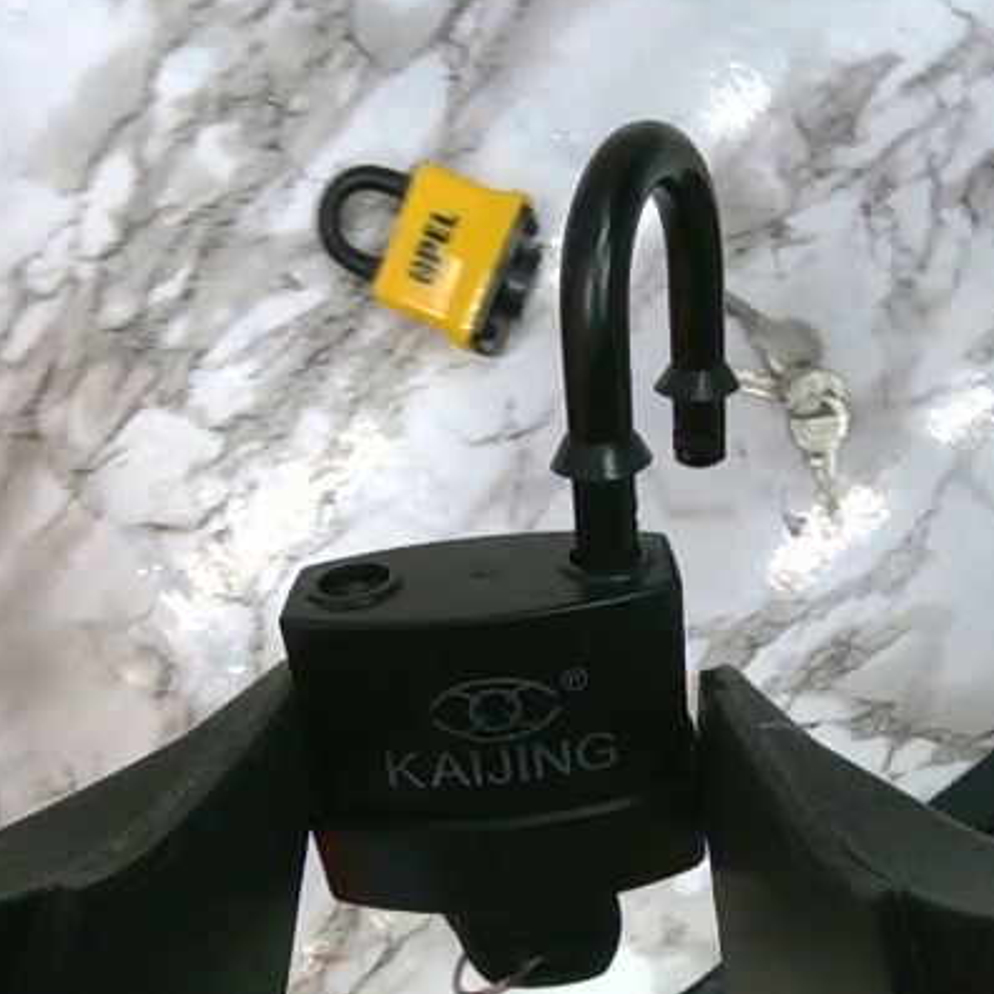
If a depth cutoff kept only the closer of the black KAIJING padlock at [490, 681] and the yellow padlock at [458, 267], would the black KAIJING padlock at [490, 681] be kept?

Yes.

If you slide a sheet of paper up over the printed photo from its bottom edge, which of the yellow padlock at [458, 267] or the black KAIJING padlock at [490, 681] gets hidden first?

The black KAIJING padlock.

